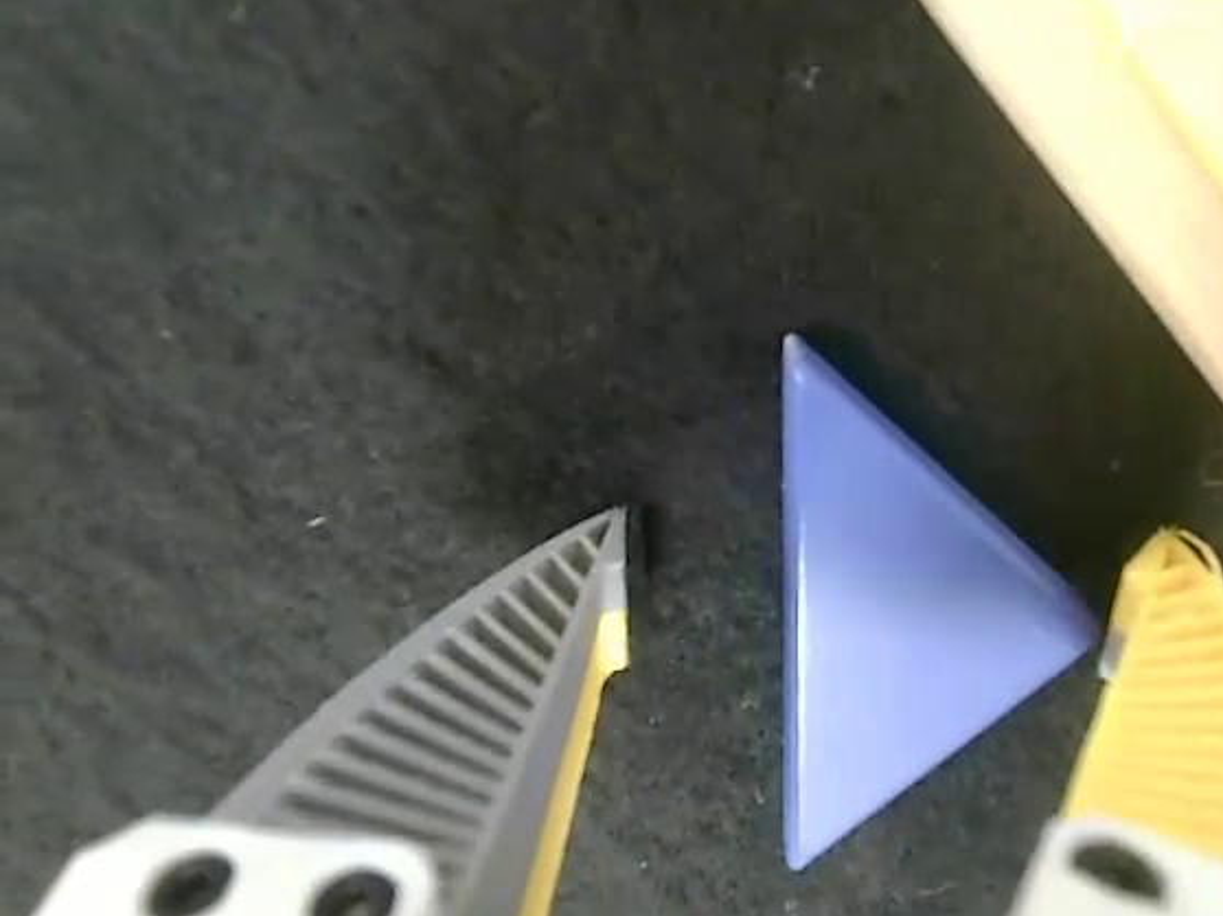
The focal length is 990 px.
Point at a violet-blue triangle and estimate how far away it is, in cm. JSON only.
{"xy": [897, 605], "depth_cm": 10.3}
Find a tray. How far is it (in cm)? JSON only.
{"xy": [1143, 220], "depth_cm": 8.9}
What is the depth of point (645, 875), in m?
0.12
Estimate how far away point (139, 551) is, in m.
0.11
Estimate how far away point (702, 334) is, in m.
0.10
